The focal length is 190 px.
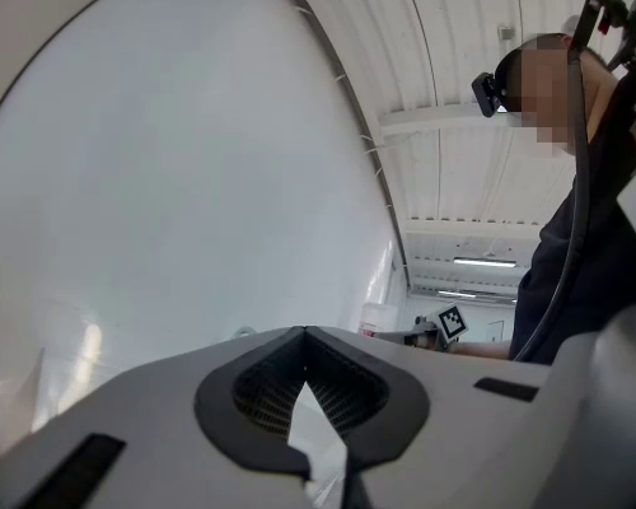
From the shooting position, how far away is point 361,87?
114.5cm

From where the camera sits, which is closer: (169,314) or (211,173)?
(169,314)

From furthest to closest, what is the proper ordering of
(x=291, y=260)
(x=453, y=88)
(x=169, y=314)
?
(x=453, y=88)
(x=291, y=260)
(x=169, y=314)

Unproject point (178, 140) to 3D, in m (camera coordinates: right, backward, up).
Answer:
(-0.397, -0.413, 0.322)

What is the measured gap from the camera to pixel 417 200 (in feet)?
8.433

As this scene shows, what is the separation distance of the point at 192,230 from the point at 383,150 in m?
1.839

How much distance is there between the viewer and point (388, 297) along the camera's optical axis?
178.80 inches

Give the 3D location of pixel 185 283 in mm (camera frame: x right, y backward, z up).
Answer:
(-394, -500, -93)

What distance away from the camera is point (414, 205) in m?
2.721

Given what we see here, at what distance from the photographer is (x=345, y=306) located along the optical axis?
63.32 inches

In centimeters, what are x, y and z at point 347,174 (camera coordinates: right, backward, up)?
(23.9, -141.1, 61.4)

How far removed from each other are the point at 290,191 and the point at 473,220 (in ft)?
10.126

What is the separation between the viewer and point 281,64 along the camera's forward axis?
0.680m

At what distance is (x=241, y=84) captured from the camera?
53.6cm

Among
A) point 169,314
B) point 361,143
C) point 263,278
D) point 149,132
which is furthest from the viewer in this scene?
point 361,143

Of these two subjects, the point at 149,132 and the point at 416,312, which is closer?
the point at 149,132

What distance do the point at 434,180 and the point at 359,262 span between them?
4.835 ft

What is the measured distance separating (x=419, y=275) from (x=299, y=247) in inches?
237.27

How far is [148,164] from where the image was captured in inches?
14.15

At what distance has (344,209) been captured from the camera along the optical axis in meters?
1.403

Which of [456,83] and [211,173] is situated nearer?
[211,173]

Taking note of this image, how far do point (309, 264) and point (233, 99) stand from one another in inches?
33.77

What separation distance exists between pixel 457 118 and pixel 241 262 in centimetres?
183.2
